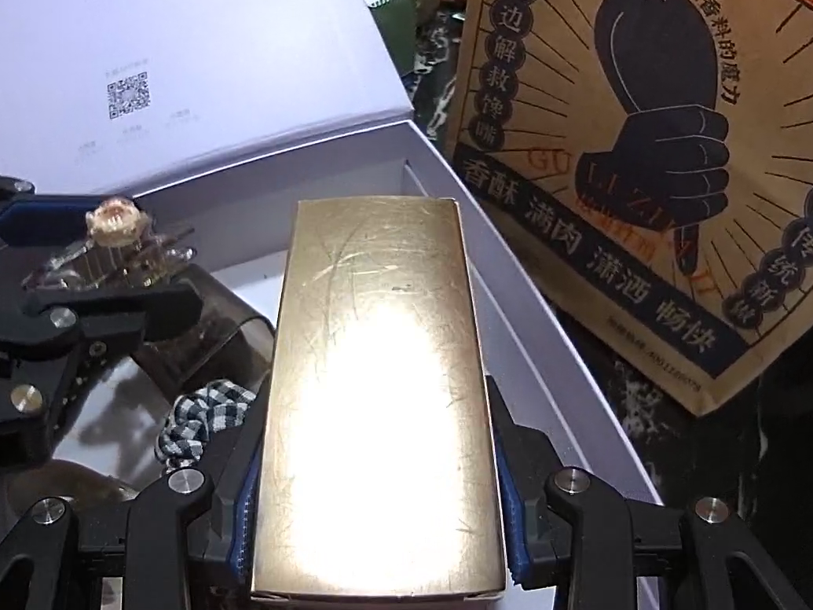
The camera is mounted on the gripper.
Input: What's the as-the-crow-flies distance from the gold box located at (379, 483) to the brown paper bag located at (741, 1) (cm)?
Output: 13.7 cm
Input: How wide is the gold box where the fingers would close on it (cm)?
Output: 4.3 cm
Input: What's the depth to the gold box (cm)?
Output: 8.1 cm
